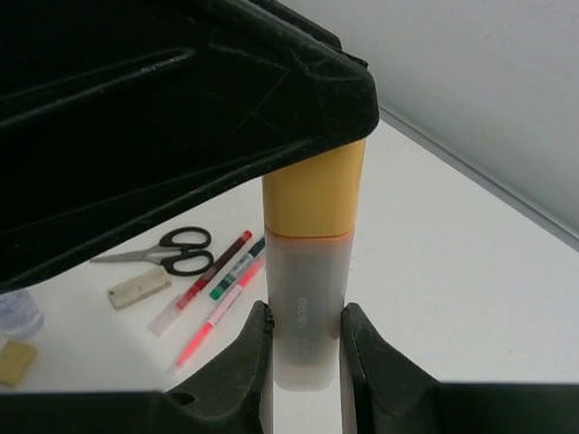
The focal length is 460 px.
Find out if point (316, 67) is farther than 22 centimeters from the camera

No.

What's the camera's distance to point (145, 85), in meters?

Estimated at 0.083 meters.

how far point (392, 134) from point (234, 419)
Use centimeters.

Around 60.2 centimeters.

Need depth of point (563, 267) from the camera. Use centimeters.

It's 51.0 centimeters away.

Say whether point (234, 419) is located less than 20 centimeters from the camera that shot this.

Yes.

